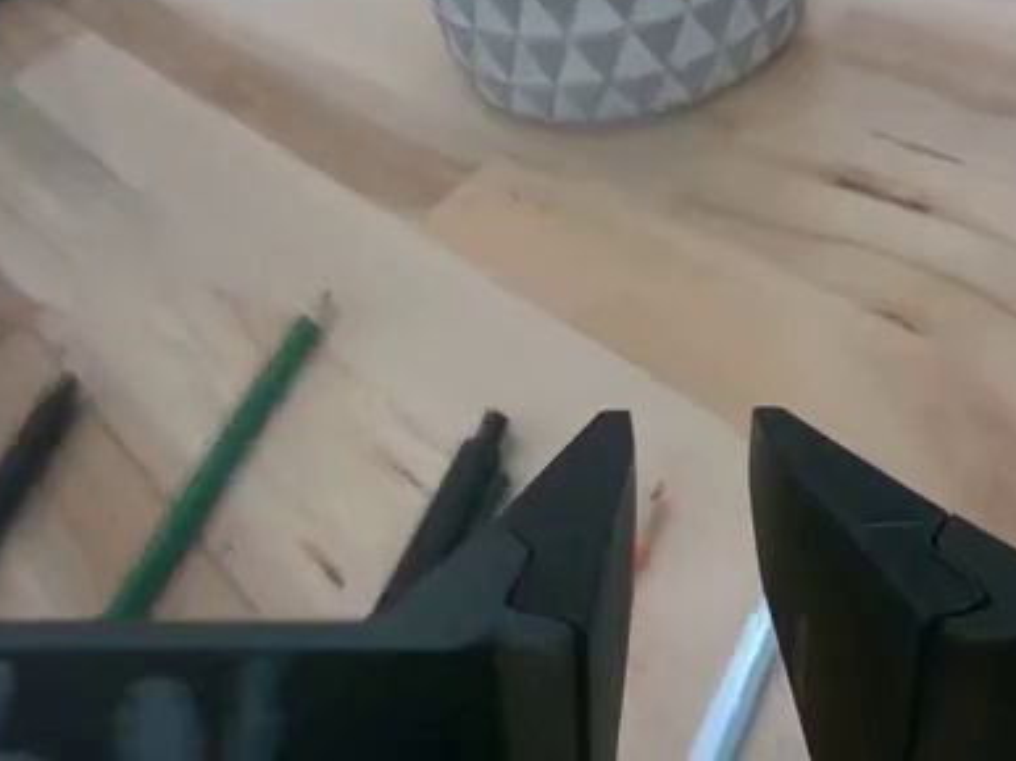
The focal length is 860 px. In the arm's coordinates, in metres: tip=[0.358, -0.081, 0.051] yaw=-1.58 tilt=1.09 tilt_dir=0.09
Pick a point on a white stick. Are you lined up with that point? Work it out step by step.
White stick: at (733, 707)
Where the gripper would land if it went straight down: (739, 634)
Gap right in the picture ≈ -0.002 m
Gap up in the picture ≈ -0.013 m
Picture right, in the arm's axes = (cos(yaw), sin(yaw)) = (cos(-1.58), sin(-1.58)) = (-0.009, -1.000)
Picture up, in the arm's axes = (-sin(yaw), cos(yaw)) = (1.000, -0.009)
Move = gap right * picture right + gap up * picture up = -0.002 * (-0.009, -1.000) + (-0.013) * (1.000, -0.009) = (-0.013, 0.002) m
Target = tip + move = (0.358, -0.081) + (-0.013, 0.002) = (0.345, -0.079) m
Length of the move = sqrt((-0.013)^2 + 0.002^2) = 0.013 m
Lined up (within 0.02 m)? 0.013 < 0.02, so yes
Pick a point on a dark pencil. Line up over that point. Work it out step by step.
Dark pencil: at (464, 498)
Where the gripper would land if it went straight down: (739, 634)
Gap right in the picture ≈ -0.057 m
Gap up in the picture ≈ 0.031 m
Picture right, in the arm's axes = (cos(yaw), sin(yaw)) = (cos(-1.58), sin(-1.58)) = (-0.009, -1.000)
Picture up, in the arm's axes = (-sin(yaw), cos(yaw)) = (1.000, -0.009)
Move = gap right * picture right + gap up * picture up = -0.057 * (-0.009, -1.000) + 0.031 * (1.000, -0.009) = (0.032, 0.057) m
Target = tip + move = (0.358, -0.081) + (0.032, 0.057) = (0.390, -0.024) m
Length of the move = sqrt(0.032^2 + 0.057^2) = 0.065 m
Lined up already (within 0.02 m)? 0.065 >= 0.02, so no
